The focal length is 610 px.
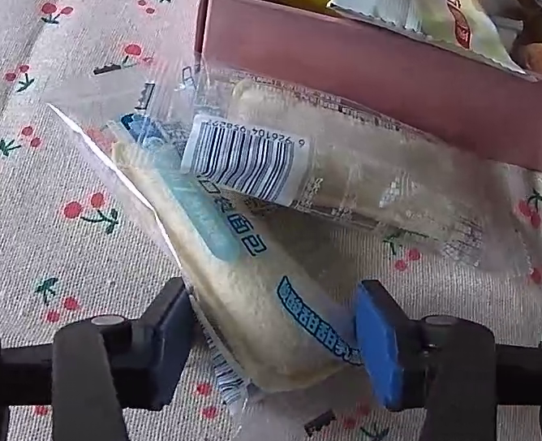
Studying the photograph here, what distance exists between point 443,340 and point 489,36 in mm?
120

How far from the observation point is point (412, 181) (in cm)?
17.6

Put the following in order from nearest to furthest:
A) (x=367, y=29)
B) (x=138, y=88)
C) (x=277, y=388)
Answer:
(x=277, y=388) < (x=367, y=29) < (x=138, y=88)

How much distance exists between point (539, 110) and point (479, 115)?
21 mm

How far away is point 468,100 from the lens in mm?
186

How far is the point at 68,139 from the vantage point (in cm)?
18.9

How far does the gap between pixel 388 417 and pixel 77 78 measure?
0.150 meters

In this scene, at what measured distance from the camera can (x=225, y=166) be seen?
0.161 metres

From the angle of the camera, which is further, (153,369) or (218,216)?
(218,216)

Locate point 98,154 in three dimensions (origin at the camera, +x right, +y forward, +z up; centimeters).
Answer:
(-5.5, 18.7, 2.0)

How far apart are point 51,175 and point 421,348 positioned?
0.129 m

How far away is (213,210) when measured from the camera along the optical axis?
6.15 inches

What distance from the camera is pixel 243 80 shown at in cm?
18.1

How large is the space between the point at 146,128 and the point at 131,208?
1.01 inches

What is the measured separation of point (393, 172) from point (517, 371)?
0.301 feet

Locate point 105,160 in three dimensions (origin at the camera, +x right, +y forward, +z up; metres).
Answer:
(-0.052, 0.184, 0.018)

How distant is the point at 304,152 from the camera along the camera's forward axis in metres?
0.167

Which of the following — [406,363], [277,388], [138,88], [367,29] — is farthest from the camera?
[138,88]

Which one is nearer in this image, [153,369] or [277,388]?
[153,369]

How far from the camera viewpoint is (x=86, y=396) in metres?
0.079

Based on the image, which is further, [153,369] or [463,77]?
[463,77]

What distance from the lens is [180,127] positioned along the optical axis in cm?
16.9

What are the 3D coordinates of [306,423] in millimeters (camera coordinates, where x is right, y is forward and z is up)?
(9, 157, -55)
